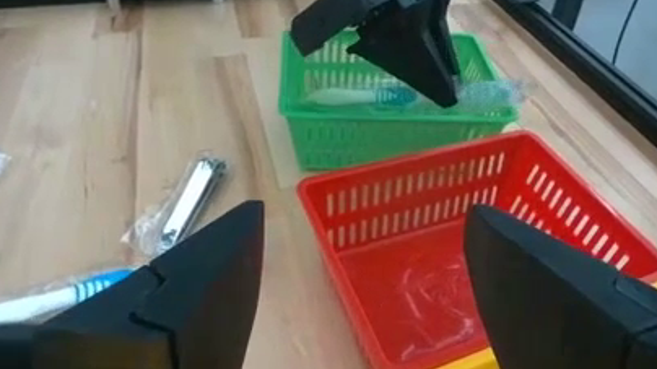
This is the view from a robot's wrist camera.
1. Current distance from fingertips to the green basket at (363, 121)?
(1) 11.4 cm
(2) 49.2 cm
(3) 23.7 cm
(3) 23.7 cm
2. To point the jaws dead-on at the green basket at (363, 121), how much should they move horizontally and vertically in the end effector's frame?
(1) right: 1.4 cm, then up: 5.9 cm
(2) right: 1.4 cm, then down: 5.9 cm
(2) right: 1.4 cm, then down: 5.9 cm
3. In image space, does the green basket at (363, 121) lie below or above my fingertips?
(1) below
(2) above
(2) above
